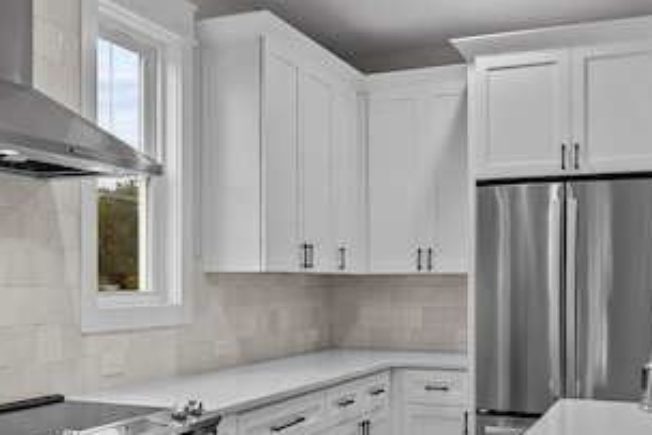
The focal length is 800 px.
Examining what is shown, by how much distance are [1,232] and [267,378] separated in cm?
130

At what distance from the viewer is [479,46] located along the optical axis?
419 centimetres

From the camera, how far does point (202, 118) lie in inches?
148

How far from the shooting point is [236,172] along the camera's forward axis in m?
3.70

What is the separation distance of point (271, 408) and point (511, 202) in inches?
67.6

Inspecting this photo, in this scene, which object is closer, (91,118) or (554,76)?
(91,118)

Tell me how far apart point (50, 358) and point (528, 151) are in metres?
2.47

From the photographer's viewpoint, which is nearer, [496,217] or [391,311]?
[496,217]

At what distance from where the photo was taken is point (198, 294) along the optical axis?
3650 millimetres

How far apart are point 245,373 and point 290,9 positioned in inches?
78.8

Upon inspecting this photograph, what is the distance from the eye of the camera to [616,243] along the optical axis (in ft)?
12.3

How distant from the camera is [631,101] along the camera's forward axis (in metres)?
3.85

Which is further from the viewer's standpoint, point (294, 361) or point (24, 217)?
point (294, 361)

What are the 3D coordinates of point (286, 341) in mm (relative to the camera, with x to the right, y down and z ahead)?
(-225, 705, 4483)

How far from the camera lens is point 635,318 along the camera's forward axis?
12.1ft

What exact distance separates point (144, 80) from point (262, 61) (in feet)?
1.76

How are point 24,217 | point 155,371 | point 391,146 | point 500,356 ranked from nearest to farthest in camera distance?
1. point 24,217
2. point 155,371
3. point 500,356
4. point 391,146

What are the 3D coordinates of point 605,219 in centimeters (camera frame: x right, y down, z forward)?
(131, 2, 379)

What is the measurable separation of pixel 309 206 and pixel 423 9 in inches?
49.6

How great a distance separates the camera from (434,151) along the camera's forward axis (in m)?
4.58

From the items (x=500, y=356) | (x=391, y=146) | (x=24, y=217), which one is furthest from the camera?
(x=391, y=146)

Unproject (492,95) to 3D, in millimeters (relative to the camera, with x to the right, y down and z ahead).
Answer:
(836, -608, 4121)

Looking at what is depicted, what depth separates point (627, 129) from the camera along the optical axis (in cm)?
384
